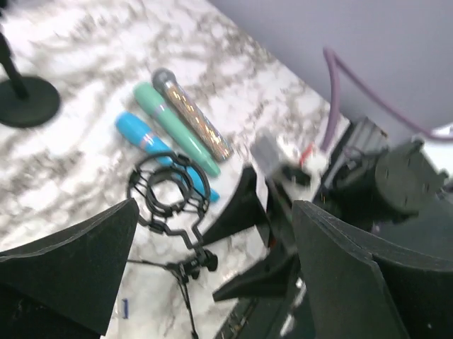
Looking at the gripper, is the teal microphone at 148,98 off to its left or its right? left
What advance is still needed to bring the fingertips level with the teal microphone at 148,98? A rough figure will do. 37 cm
